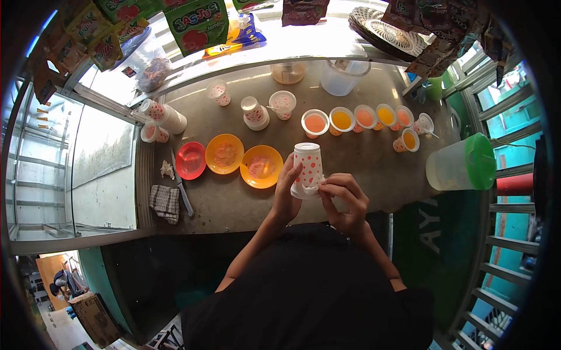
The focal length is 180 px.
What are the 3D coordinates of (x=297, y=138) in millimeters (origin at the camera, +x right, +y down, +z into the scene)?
(73, -124, 524)

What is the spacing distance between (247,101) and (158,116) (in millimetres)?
277

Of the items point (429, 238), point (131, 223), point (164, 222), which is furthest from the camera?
point (429, 238)

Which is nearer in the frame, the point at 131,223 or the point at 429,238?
the point at 131,223

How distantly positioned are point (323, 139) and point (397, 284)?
433mm

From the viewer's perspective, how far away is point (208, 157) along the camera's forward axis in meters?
0.525

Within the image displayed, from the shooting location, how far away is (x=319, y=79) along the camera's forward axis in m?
0.523

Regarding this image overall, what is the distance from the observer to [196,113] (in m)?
0.566

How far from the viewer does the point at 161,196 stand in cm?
51.8

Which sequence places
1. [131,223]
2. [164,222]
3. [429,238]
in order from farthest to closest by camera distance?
1. [429,238]
2. [164,222]
3. [131,223]

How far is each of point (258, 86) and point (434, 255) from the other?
1.215 meters

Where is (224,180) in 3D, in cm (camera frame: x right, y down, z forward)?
(-14.8, -0.1, 53.4)

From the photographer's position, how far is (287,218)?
0.339 m

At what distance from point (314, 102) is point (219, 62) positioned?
1.037ft

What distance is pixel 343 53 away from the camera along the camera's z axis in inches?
14.85

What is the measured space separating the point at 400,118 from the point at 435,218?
75.2cm

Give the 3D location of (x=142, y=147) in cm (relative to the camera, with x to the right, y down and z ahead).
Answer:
(-45.6, -11.3, 49.5)

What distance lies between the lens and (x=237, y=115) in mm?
548

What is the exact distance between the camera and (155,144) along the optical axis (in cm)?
58.4

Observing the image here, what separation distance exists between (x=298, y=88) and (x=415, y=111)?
465mm

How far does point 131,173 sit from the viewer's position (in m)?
0.463

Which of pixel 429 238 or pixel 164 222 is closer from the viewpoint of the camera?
pixel 164 222
